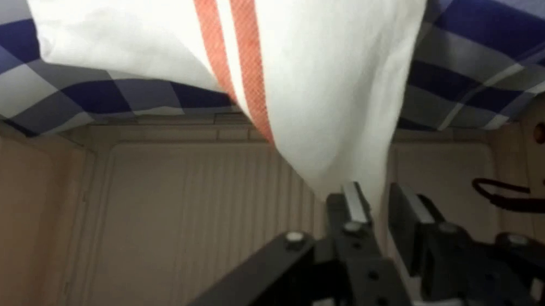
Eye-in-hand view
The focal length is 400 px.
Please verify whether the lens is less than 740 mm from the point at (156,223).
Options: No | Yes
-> Yes
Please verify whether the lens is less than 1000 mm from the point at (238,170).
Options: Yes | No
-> Yes
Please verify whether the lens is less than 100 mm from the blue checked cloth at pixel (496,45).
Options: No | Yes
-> No
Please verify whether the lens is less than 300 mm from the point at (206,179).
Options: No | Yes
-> No
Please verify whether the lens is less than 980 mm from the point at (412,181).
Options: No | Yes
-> Yes
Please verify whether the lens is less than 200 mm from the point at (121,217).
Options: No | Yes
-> No
